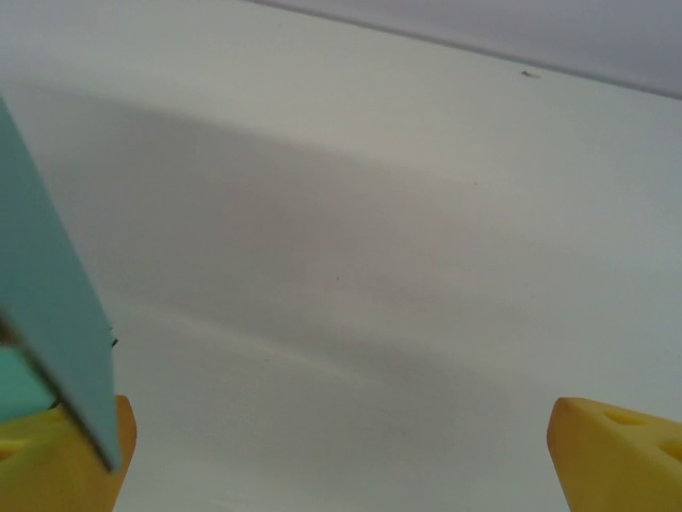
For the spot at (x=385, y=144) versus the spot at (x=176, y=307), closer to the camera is the spot at (x=176, y=307).
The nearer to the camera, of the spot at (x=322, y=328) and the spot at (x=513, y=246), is the spot at (x=322, y=328).
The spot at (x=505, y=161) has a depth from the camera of 34.9 centimeters.
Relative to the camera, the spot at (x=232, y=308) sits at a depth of 25.4 centimeters.
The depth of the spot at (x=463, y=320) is 26.3 centimeters.
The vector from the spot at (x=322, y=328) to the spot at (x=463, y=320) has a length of 8.9 centimeters.
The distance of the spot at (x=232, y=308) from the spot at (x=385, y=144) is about 18.8 centimeters.
